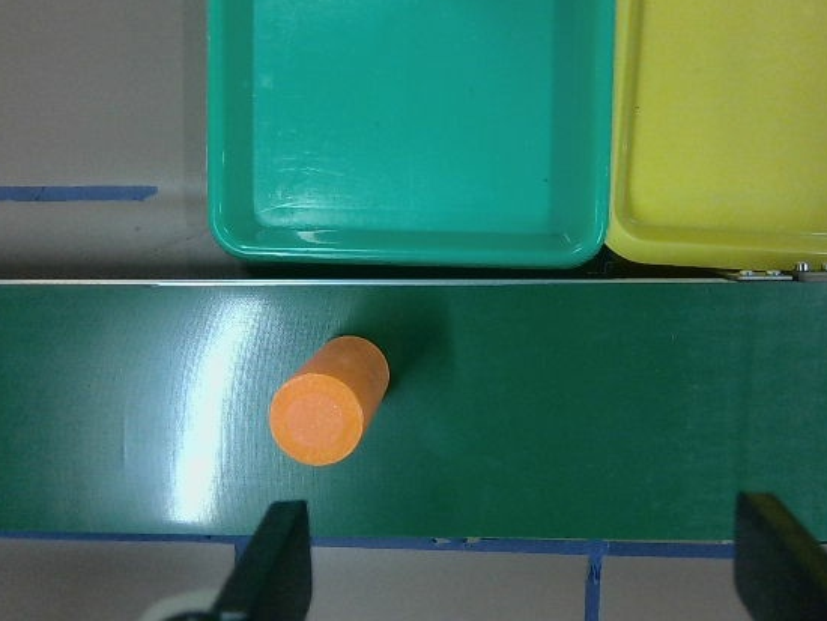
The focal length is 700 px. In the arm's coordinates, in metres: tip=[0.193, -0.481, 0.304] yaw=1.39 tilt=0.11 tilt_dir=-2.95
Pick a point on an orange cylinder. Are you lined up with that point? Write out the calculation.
Orange cylinder: at (321, 411)
Spot straight below the gripper: (506, 357)
Error right in the picture: about -0.081 m
Error up in the picture: about -0.007 m
Picture right, in the arm's axes = (cos(yaw), sin(yaw)) = (cos(1.39), sin(1.39)) = (0.180, 0.984)
Picture up, in the arm's axes = (-sin(yaw), cos(yaw)) = (-0.984, 0.180)
Move = error right * picture right + error up * picture up = -0.081 * (0.180, 0.984) + (-0.007) * (-0.984, 0.180) = (-0.008, -0.081) m
New position = tip + move = (0.193, -0.481) + (-0.008, -0.081) = (0.185, -0.562) m
Distance to move = sqrt((-0.008)^2 + (-0.081)^2) = 0.081 m
Lined up (within 0.02 m)? 0.081 >= 0.02, so no
